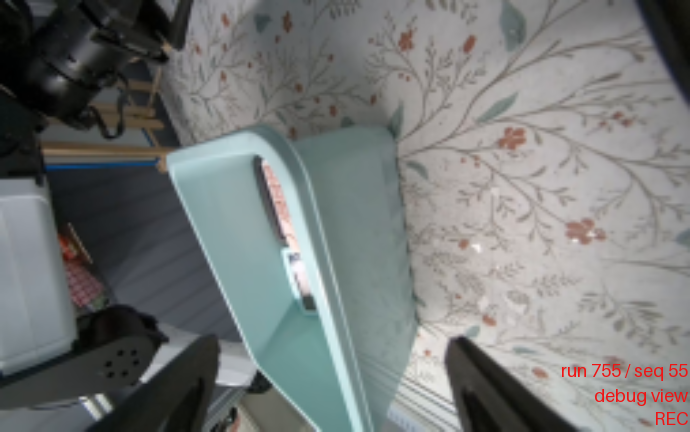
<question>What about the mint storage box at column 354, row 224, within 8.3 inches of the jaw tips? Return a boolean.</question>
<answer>True</answer>
